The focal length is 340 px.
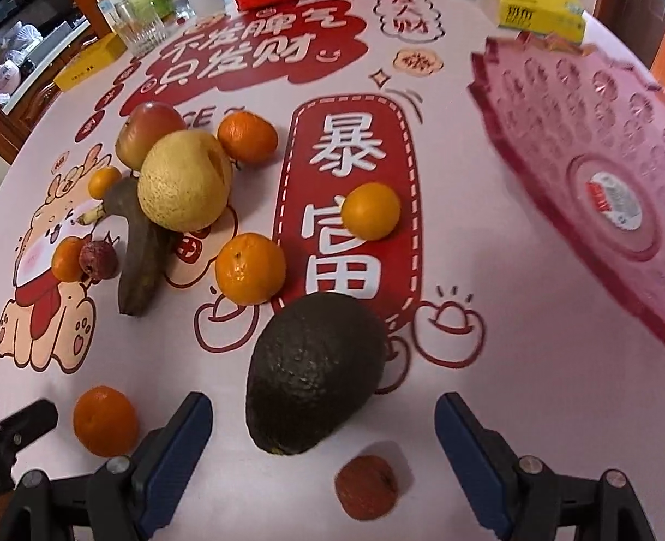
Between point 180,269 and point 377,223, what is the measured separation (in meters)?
0.138

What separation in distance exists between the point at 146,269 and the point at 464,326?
20.1 cm

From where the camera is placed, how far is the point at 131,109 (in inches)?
13.39

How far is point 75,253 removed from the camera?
21.4 centimetres

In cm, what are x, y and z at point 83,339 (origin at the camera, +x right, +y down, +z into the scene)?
(-19.9, 4.9, 20.8)

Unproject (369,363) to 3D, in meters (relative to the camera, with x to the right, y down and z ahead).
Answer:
(0.015, 0.037, 0.131)

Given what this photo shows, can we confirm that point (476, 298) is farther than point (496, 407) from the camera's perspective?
Yes

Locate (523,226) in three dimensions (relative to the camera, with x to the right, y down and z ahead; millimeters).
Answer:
(125, -31, 192)

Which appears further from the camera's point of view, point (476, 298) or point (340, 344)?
point (476, 298)

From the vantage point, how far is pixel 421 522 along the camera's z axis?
13.1 centimetres

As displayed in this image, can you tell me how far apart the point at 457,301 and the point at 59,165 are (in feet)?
1.654

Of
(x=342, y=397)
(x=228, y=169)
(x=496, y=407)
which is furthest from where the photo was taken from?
(x=228, y=169)

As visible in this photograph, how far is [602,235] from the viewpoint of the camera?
0.176 m

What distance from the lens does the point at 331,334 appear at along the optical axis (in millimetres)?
131

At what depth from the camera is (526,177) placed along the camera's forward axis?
0.419 feet

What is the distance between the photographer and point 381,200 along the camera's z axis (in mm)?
182

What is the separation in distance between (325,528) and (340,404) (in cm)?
8.1

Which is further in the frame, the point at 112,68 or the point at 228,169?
the point at 112,68

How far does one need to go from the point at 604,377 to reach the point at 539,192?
4.88 inches

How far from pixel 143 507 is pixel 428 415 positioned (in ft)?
0.460

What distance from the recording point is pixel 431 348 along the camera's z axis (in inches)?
6.71

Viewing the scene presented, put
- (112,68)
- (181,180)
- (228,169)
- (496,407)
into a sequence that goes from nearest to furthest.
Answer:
(496,407)
(181,180)
(228,169)
(112,68)

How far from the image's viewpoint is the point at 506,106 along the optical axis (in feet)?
0.578
